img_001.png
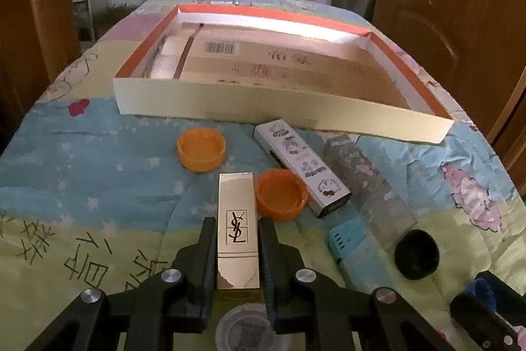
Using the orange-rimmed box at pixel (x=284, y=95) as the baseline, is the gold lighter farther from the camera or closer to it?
closer
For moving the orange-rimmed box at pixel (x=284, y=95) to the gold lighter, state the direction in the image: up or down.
down
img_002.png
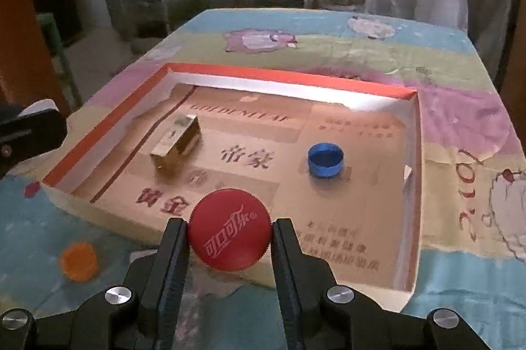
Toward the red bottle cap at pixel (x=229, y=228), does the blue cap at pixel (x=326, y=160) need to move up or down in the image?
down
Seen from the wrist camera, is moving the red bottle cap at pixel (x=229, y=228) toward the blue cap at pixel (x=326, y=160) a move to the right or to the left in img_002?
right
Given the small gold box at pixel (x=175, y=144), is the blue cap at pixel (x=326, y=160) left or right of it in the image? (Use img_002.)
right
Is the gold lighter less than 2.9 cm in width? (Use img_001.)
yes
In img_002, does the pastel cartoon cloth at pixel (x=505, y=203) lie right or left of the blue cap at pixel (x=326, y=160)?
right
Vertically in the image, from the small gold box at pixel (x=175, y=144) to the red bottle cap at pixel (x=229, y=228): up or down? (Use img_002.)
down
